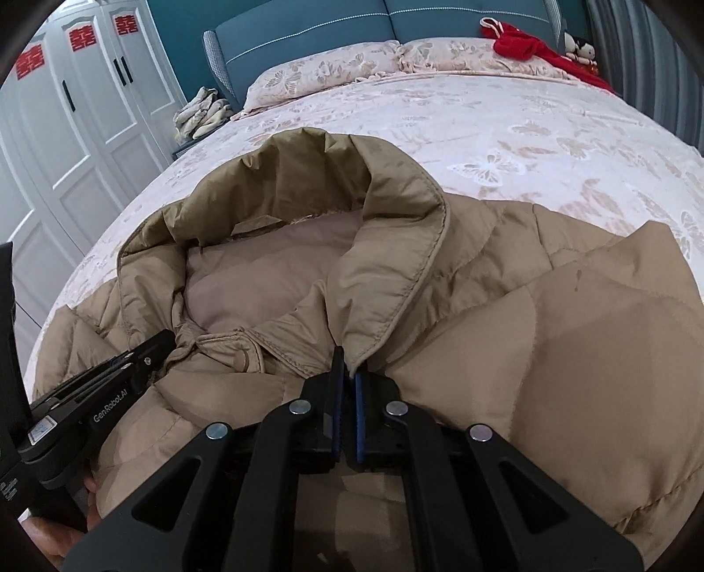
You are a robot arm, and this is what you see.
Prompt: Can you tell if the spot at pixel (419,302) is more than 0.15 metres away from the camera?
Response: No

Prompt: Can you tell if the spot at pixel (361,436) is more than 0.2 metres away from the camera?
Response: No

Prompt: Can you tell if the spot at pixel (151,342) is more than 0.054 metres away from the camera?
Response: Yes

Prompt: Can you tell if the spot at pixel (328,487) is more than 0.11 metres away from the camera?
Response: No

